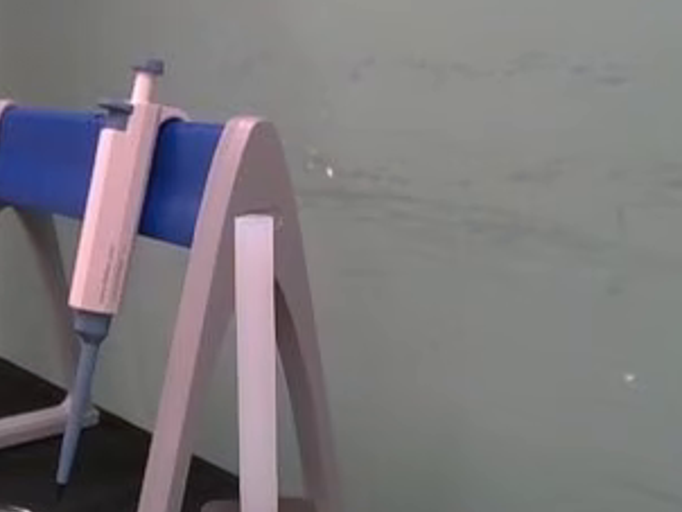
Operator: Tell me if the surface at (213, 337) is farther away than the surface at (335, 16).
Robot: No
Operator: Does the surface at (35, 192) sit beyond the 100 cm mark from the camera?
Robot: No
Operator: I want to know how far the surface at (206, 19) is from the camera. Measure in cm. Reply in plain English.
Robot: The surface at (206, 19) lies at roughly 100.5 cm from the camera.
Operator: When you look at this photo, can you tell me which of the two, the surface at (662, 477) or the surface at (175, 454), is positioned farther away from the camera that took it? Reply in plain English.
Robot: In terms of distance to the camera, between the surface at (662, 477) and the surface at (175, 454) the larger belongs to the surface at (662, 477).
